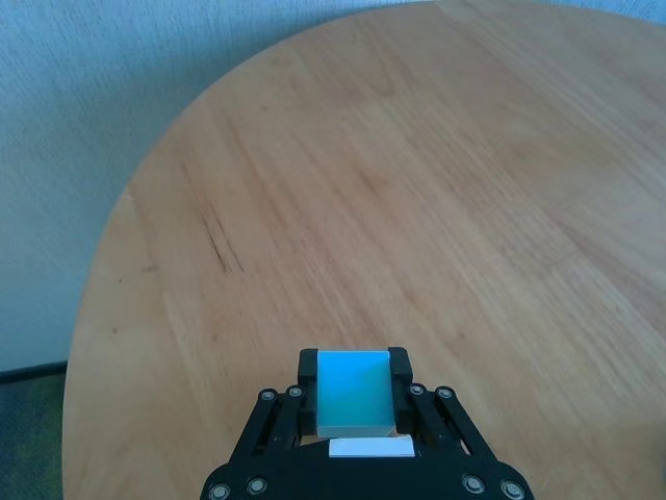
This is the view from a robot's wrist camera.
I want to know how far the spot at pixel (441, 115) is from the spot at pixel (289, 193).
[A] 13.2 centimeters
[B] 25.5 centimeters
-> A
I want to know how far the spot at pixel (400, 23) is from the spot at pixel (331, 220).
[A] 22.8 centimeters
[B] 40.7 centimeters
[C] 72.7 centimeters
-> A
I want to know how far the spot at pixel (462, 383) is from the spot at pixel (309, 85).
[A] 23.5 centimeters
[B] 14.8 centimeters
[C] 9.3 centimeters
[D] 37.4 centimeters
-> A
So how far away from us is the spot at pixel (441, 115) in this picture?
[A] 19.0 centimeters
[B] 29.8 centimeters
-> B
Which has more distance from the camera: the spot at pixel (462, 383) or the spot at pixel (309, 85)?
[A] the spot at pixel (462, 383)
[B] the spot at pixel (309, 85)
-> B
Is it the case that the spot at pixel (331, 220) is closer to the camera than the spot at pixel (400, 23)?
[A] No
[B] Yes
-> B
